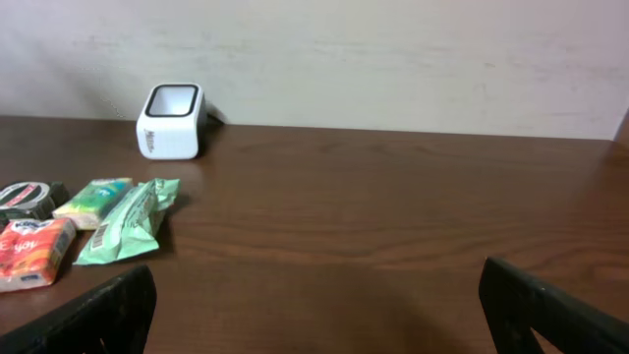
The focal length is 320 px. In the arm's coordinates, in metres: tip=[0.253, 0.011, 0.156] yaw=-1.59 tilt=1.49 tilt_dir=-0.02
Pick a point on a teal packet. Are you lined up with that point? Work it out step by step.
Teal packet: pixel (123, 237)
Where the gripper would land if it went straight down: below the image
Gap right in the image ≈ -0.176 m
Gap up in the image ≈ 0.164 m
Image right, in the arm's axes = (cos(yaw), sin(yaw)) = (cos(-1.59), sin(-1.59)) = (-0.019, -1.000)
Image up, in the arm's axes = (-sin(yaw), cos(yaw)) = (1.000, -0.019)
Move = gap right * image right + gap up * image up = -0.176 * (-0.019, -1.000) + 0.164 * (1.000, -0.019) = (0.167, 0.173) m
Goal = tip + move = (0.253, 0.011) + (0.167, 0.173) = (0.420, 0.184) m
Length of the move = sqrt(0.167^2 + 0.173^2) = 0.240 m
Lined up (within 0.02 m)? 0.240 >= 0.02, so no
